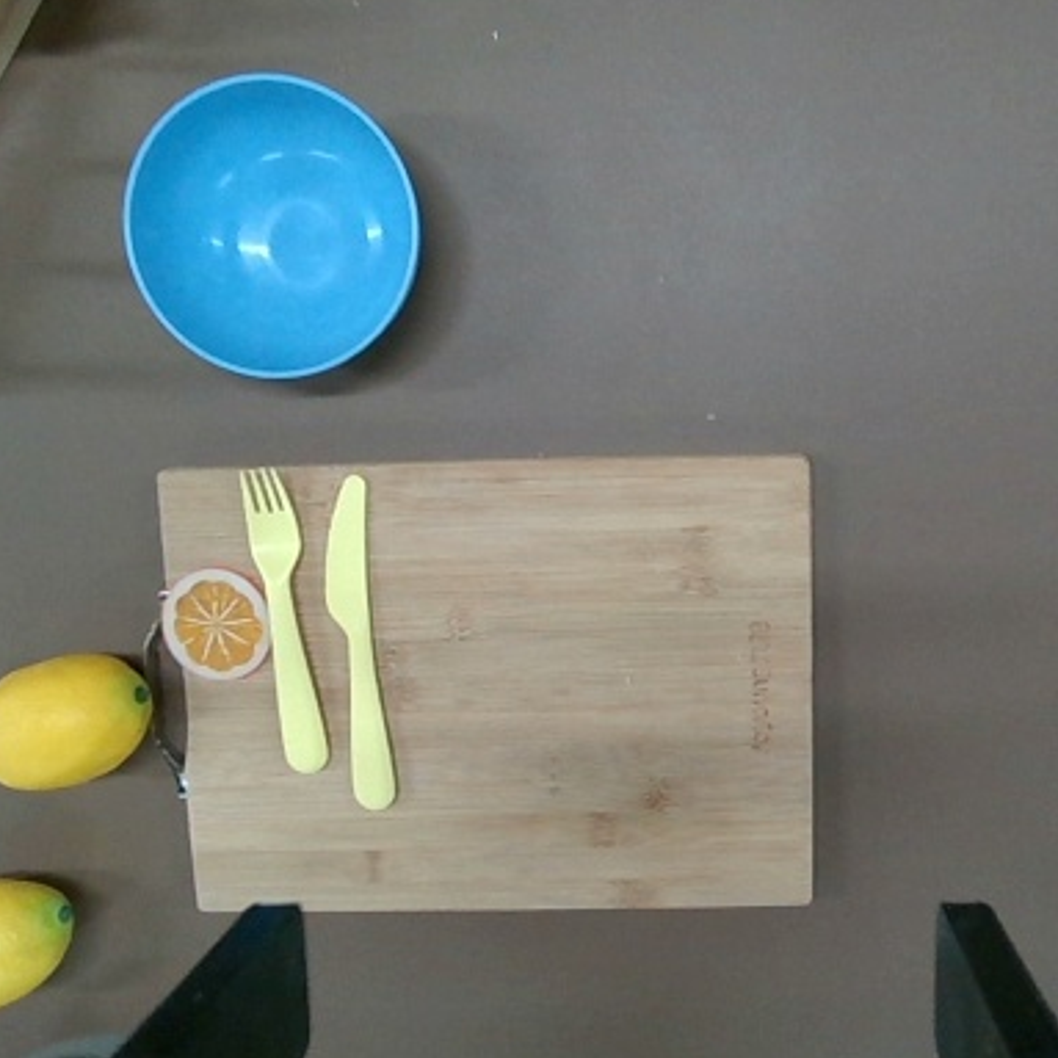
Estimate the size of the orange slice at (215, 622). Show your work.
True span ≈ 5.6 cm
Endpoints: (215, 570), (215, 678)
Span in pixels = 678 − 570 = 108 px
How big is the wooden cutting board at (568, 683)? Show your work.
True span ≈ 32.1 cm
Endpoints: (185, 689), (810, 680)
Span in pixels = √((810 − 185)² + (689 − 680)²) = 625 px
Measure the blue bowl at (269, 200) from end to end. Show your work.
True span ≈ 13.4 cm
Endpoints: (272, 75), (272, 377)
Span in pixels = 377 − 75 = 302 px
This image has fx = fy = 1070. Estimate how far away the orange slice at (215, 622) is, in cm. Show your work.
Depth = focal length × true span / span in pixels = 1070 × 5.6 / 108 = 55.5 cm
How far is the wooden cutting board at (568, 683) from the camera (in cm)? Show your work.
Depth = focal length × true span / span in pixels = 1070 × 32.1 / 625 = 55.0 cm
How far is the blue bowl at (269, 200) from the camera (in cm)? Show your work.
Depth = focal length × true span / span in pixels = 1070 × 13.4 / 302 = 47.5 cm
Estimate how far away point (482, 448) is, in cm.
54.6
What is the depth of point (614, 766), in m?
0.55
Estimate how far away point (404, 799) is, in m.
0.56
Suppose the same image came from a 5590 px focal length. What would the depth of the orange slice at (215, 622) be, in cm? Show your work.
Depth = focal length × true span / span in pixels = 5590 × 5.6 / 108 = 289.9 cm
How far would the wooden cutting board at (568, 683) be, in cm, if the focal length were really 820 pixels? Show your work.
Depth = focal length × true span / span in pixels = 820 × 32.1 / 625 = 42.1 cm
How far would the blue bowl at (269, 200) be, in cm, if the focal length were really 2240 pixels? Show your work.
Depth = focal length × true span / span in pixels = 2240 × 13.4 / 302 = 99.4 cm
